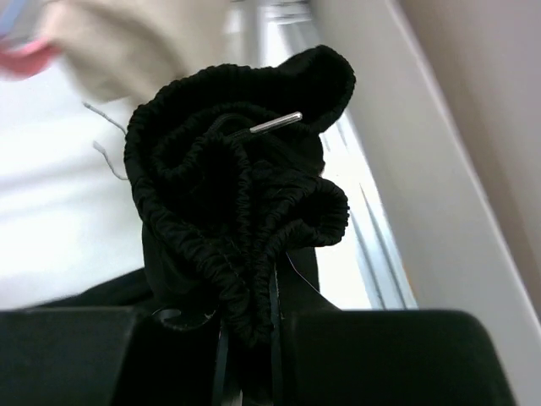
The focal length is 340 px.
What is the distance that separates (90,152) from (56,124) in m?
0.07

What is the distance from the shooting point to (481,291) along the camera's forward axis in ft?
1.26

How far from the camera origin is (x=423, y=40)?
0.43 m

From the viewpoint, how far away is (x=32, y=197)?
47.6 centimetres

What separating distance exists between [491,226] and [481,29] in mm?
227

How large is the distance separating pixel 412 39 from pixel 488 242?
268 mm

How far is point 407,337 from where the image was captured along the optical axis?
32 mm

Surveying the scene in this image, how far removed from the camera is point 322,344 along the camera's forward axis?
0.03 meters

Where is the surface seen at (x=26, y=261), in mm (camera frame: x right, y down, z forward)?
(-335, 77, 450)

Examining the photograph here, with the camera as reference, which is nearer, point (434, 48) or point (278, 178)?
point (278, 178)

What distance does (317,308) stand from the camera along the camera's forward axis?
0.256 feet

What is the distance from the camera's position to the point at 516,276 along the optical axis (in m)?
0.34

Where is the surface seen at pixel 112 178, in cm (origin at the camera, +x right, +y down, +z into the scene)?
(-23.5, -3.9, 49.0)

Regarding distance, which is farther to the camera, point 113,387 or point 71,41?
point 71,41

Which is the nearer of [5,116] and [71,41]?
[71,41]

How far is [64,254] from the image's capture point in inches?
17.94

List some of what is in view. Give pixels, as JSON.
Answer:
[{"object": "bunched elastic waistband", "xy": [237, 220]}]

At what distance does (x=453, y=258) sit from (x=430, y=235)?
44 mm
